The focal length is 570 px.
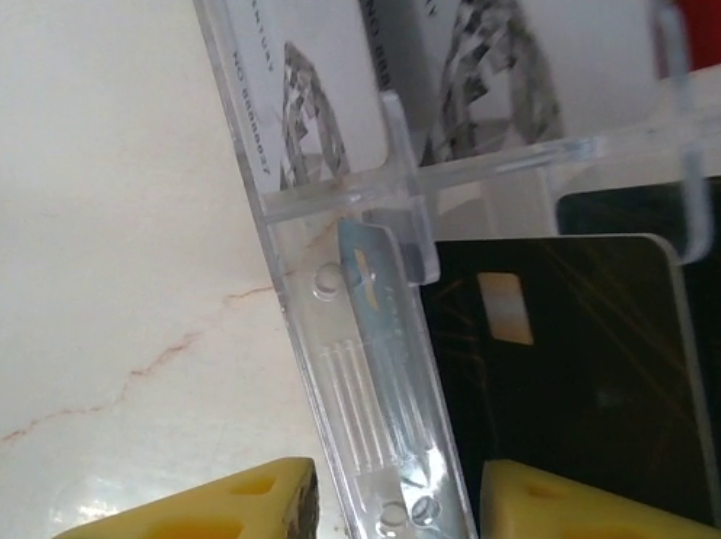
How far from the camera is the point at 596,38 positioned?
0.060m

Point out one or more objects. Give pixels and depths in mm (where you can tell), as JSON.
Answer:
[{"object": "cut-off black credit card", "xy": [569, 368], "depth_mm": 78}, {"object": "clear tray", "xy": [366, 384]}]

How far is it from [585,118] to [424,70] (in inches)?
1.13

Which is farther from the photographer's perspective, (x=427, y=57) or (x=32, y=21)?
(x=32, y=21)

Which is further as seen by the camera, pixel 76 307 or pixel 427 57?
pixel 76 307

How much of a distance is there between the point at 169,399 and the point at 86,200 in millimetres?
48

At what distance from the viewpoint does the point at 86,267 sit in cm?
12.9

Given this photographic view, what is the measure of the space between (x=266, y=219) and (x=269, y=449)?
55mm

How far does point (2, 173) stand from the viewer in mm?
125

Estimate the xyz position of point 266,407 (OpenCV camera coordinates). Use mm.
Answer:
(-22, 33, 135)

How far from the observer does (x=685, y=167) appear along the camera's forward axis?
2.45 inches

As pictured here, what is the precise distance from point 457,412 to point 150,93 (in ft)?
0.297

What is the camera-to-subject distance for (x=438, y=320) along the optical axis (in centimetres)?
10.0

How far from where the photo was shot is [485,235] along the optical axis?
0.086m

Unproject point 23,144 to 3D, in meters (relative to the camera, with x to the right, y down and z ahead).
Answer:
(-0.071, -0.026, 0.124)

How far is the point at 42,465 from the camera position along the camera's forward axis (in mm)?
137

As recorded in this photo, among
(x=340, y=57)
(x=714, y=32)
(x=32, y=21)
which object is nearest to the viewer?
(x=714, y=32)

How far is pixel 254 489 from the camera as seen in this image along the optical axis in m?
0.080
